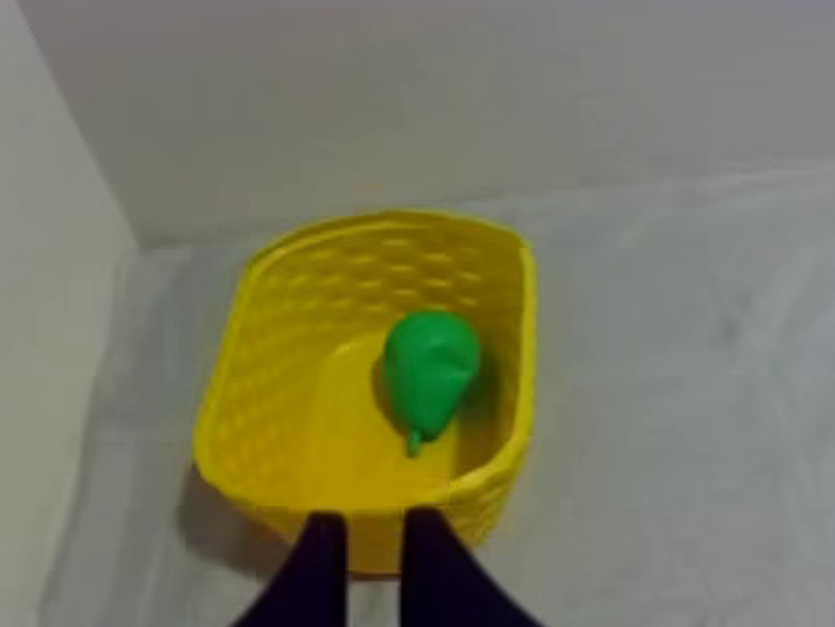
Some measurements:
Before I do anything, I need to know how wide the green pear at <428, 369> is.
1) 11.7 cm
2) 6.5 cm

2) 6.5 cm

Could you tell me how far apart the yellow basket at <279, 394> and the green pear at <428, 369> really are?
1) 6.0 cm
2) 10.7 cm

2) 10.7 cm

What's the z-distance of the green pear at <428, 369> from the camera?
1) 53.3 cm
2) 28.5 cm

1) 53.3 cm

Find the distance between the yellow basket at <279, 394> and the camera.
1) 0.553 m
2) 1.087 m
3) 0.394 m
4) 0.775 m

1) 0.553 m

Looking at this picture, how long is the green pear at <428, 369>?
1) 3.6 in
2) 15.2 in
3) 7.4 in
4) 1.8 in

1) 3.6 in

